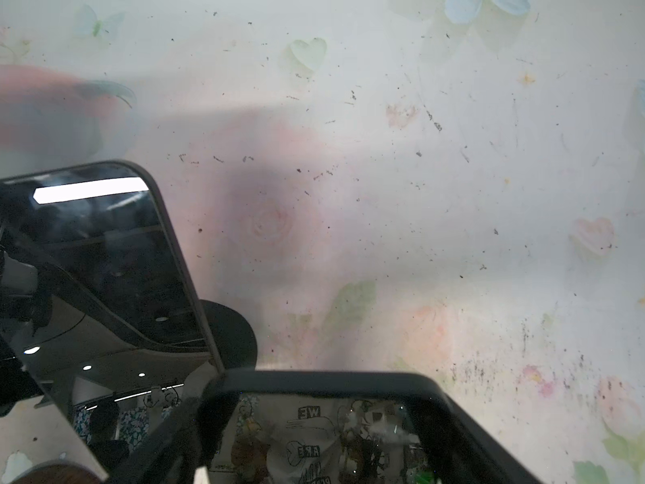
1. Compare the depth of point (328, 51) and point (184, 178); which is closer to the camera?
Point (184, 178)
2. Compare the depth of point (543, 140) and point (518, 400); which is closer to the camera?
Point (518, 400)
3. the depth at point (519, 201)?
Approx. 24.9 centimeters
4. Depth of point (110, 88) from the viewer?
Approx. 24.0 centimeters
